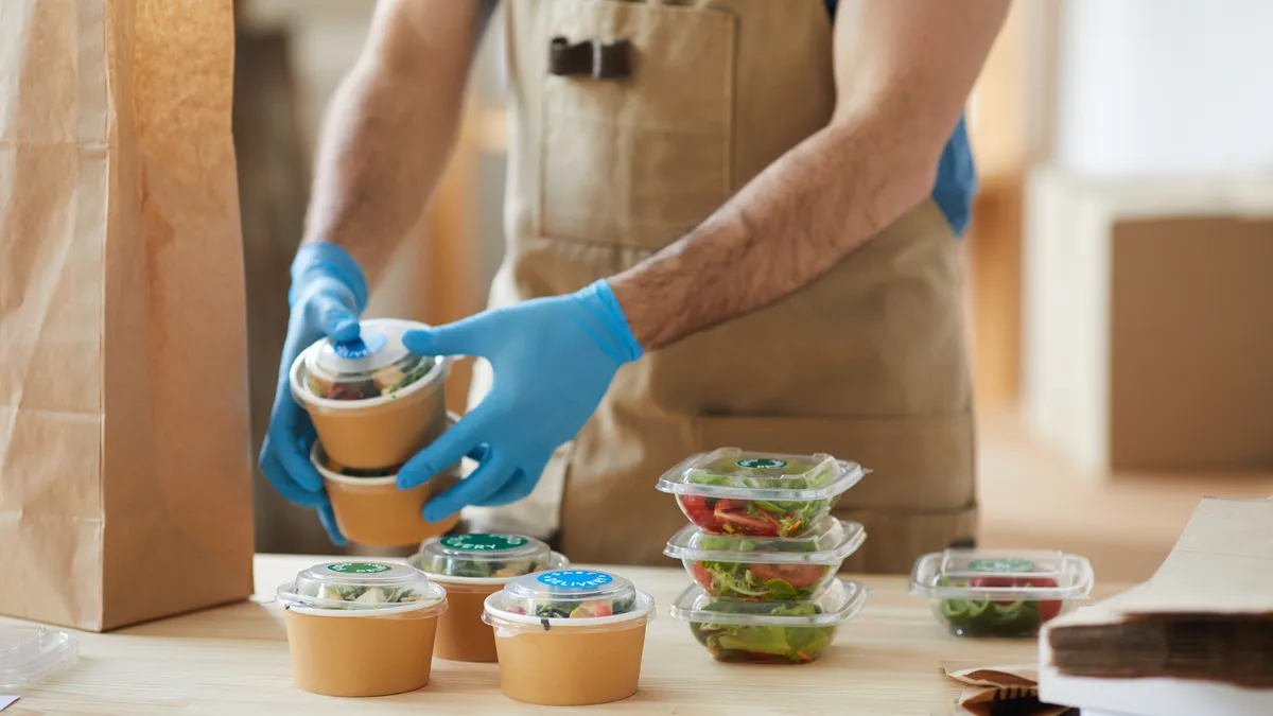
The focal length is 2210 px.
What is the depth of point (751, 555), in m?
1.48
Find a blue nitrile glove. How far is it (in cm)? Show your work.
Location: (311, 322)
Edges: (291, 501), (329, 244)
Size in the image = sqrt((329 - 291)^2 + (501 - 244)^2) = 260 px
True size: about 21.0 cm
Depth = focal length * true size / size in the image = 2210 * 21.0 / 260 = 178.5 cm
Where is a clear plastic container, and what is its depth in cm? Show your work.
Location: (757, 491)
Edges: (661, 491), (857, 483)
Size in the image = sqrt((857 - 661)^2 + (491 - 483)^2) = 196 px
True size: about 13.2 cm
Depth = focal length * true size / size in the image = 2210 * 13.2 / 196 = 148.8 cm
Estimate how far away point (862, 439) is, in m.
2.00
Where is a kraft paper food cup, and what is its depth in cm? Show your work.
Location: (569, 638)
Edges: (495, 639), (644, 635)
Size in the image = sqrt((644 - 495)^2 + (639 - 635)^2) = 149 px
True size: about 9.5 cm
Depth = focal length * true size / size in the image = 2210 * 9.5 / 149 = 140.9 cm
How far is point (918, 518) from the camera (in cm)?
201.6
